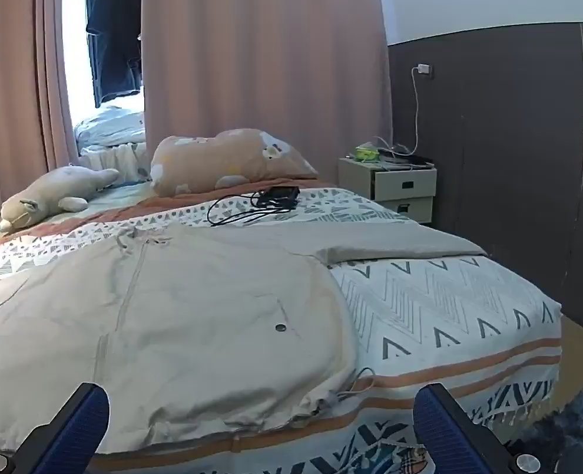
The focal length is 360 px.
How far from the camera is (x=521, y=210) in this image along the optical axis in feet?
4.85

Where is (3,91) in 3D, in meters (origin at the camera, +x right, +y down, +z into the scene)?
(-1.422, -0.799, 1.373)

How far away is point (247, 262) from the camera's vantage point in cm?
61.4

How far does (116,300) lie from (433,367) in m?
0.45

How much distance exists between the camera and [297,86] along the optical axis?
1.79 m

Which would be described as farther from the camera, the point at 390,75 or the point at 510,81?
the point at 390,75

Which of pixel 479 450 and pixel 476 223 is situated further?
pixel 476 223

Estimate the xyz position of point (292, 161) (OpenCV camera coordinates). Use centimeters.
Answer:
(0.8, -28.6, 139.5)

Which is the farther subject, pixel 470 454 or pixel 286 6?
pixel 286 6

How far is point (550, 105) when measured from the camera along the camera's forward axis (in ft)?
4.02

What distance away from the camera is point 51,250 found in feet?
2.64

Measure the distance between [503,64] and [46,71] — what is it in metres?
2.16

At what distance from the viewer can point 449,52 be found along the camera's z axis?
1.70 meters

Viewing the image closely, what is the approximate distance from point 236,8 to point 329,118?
74.0 centimetres

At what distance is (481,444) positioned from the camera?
0.240 feet

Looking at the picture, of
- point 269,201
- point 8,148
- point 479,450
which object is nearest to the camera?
point 479,450

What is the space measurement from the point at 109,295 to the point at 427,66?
2.00 m

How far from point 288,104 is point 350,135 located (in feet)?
1.28

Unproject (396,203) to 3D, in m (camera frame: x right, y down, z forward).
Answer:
(0.526, -0.177, 1.834)

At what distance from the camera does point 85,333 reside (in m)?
0.41

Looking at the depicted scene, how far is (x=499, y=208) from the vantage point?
5.272ft

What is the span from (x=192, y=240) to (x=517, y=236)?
148.1 cm

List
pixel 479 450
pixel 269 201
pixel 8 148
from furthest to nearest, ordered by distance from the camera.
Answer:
pixel 8 148
pixel 269 201
pixel 479 450
